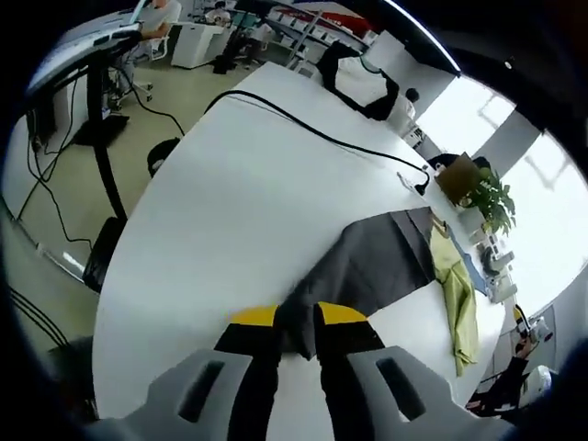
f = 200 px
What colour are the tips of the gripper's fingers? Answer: Yellow
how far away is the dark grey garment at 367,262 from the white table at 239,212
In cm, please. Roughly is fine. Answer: About 14 centimeters
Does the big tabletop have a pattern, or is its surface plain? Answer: Plain and smooth
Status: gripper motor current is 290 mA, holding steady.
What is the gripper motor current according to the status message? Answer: The gripper motor current is 290 mA.
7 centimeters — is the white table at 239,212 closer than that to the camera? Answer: Nope
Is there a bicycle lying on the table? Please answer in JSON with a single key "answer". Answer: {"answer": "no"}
